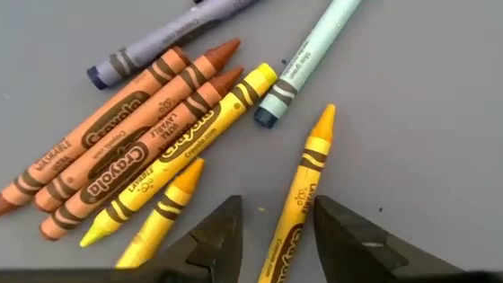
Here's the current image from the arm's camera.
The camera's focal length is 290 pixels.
Would pushing the orange crayon @ (111, 146) to the right, as seen from the camera, move it toward the brown crayon @ (15, 196)?
no
Approaching the yellow crayon @ (317, 148) to sweep it apart from the orange crayon @ (111, 146): come at it from the left or right, in camera terms?
left
If this photo were flipped left-to-right, would the blue crayon @ (277, 101) be to the right or left of the brown crayon @ (15, 196)?
left
